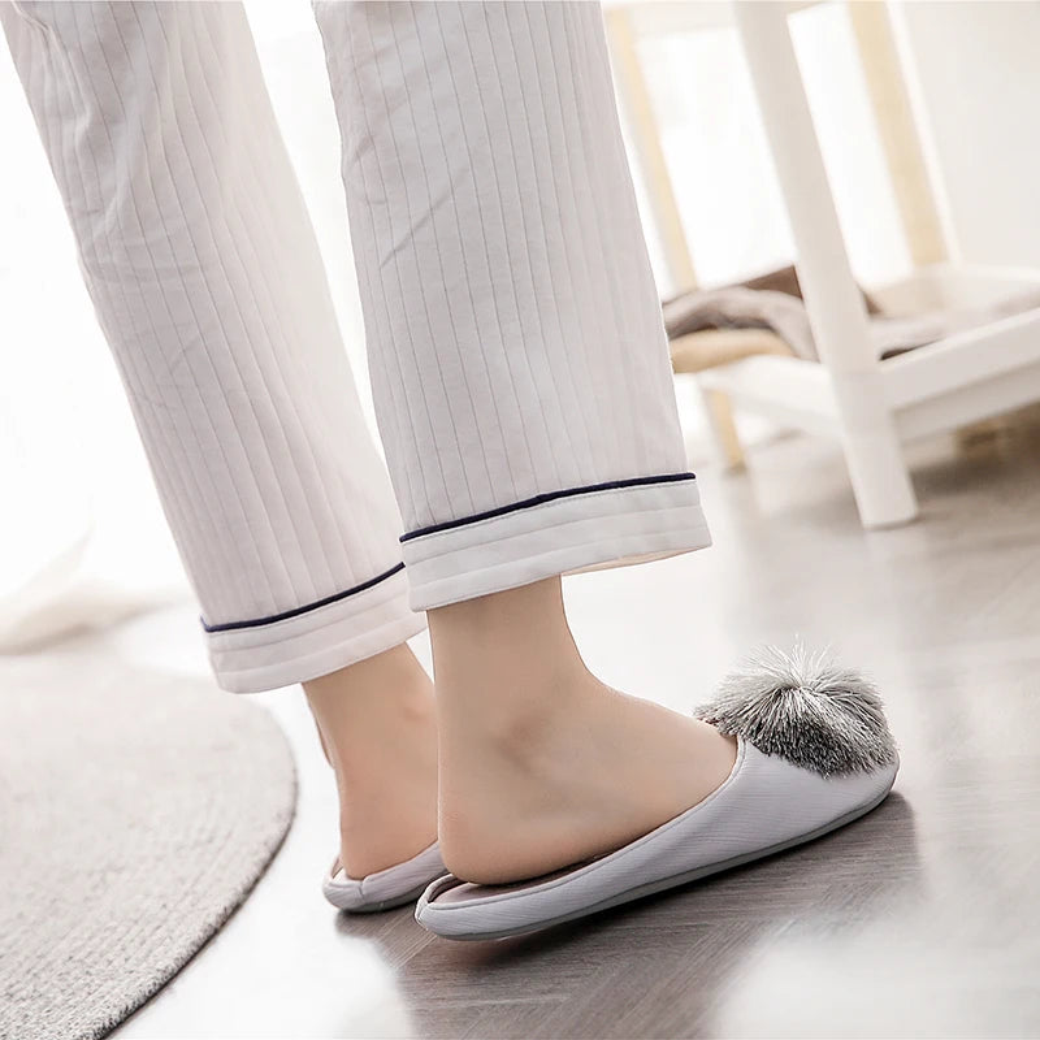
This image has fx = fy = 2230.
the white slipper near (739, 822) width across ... 8cm.
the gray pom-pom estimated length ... 9cm.
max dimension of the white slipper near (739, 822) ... 24cm.
